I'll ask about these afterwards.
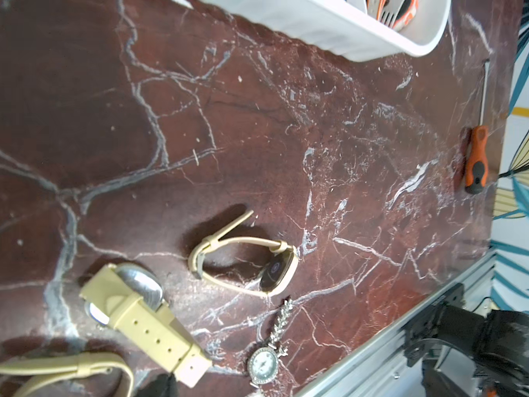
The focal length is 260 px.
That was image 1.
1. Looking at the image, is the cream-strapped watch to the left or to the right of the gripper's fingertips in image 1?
Left
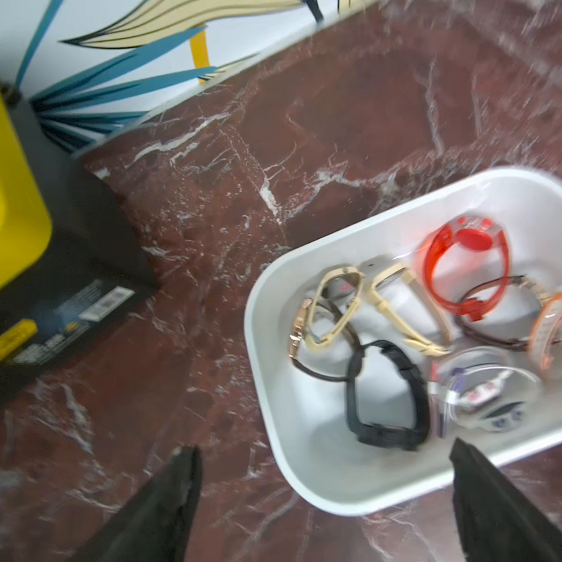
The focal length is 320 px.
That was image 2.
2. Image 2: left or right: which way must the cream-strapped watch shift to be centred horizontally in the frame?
Left
